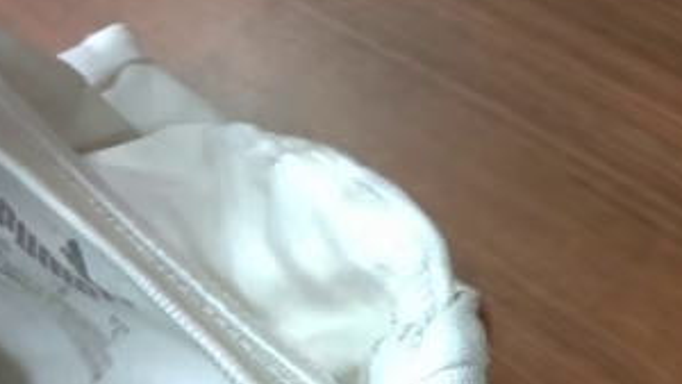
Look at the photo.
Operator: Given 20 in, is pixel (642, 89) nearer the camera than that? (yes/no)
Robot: Yes.
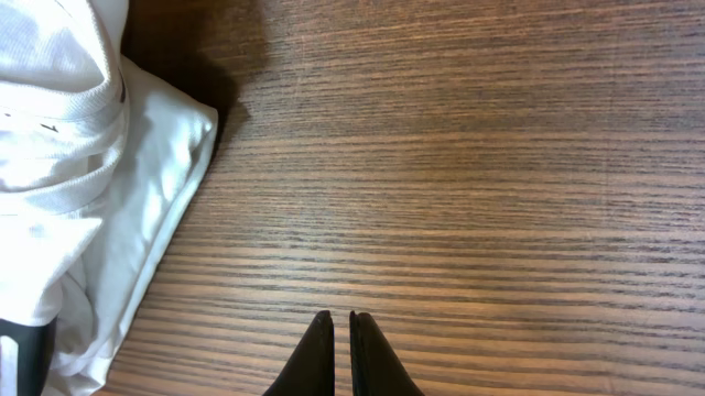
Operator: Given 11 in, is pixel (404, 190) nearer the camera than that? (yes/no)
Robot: Yes.
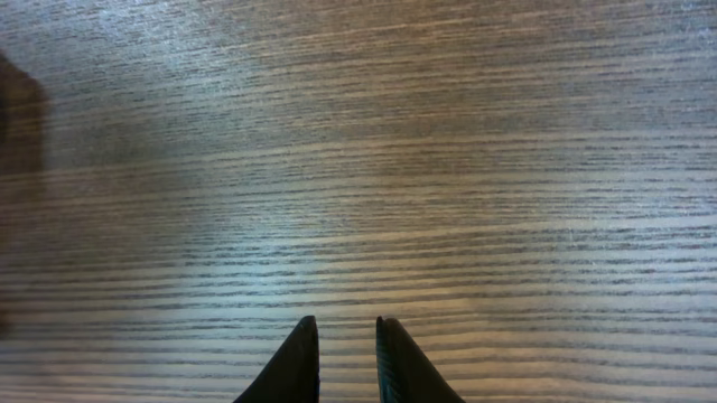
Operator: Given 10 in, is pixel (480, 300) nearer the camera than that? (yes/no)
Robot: Yes.
